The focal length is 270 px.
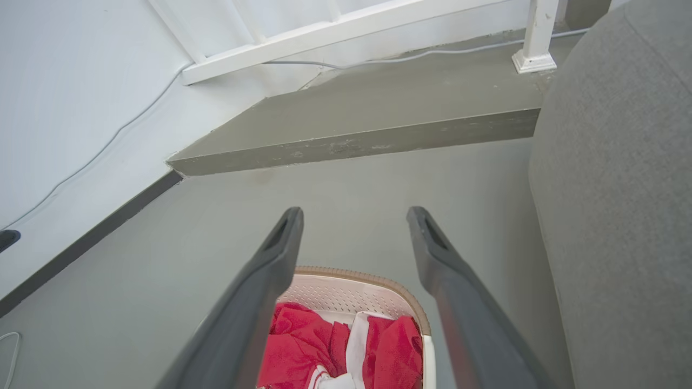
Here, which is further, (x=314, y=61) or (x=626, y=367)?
(x=314, y=61)

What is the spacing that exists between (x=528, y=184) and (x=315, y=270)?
1.309 ft

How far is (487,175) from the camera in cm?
50.1

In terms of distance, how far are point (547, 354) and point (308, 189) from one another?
509 millimetres

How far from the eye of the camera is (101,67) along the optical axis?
589 mm

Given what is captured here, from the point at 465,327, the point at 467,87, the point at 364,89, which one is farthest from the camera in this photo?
the point at 364,89

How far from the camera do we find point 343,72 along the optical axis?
789 mm

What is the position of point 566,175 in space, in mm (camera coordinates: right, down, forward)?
(208, -16, 246)

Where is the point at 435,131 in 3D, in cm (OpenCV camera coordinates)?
(18.5, -12.8, 55.1)

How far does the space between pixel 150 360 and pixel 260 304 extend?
62.5cm

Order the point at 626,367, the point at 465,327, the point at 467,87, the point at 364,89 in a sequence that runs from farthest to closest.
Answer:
the point at 364,89 → the point at 467,87 → the point at 626,367 → the point at 465,327

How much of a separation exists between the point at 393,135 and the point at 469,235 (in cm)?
26.2

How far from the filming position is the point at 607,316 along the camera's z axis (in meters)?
0.179

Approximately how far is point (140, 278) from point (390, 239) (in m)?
0.617

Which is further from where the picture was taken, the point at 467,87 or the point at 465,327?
the point at 467,87

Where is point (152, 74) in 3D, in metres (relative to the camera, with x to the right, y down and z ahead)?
(-0.496, -0.301, 0.654)

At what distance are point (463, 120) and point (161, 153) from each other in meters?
0.822

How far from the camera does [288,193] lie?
2.111ft

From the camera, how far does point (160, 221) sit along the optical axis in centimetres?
74.4

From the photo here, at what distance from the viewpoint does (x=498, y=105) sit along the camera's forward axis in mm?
507

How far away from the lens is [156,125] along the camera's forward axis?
0.724 metres

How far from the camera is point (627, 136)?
17.5 centimetres
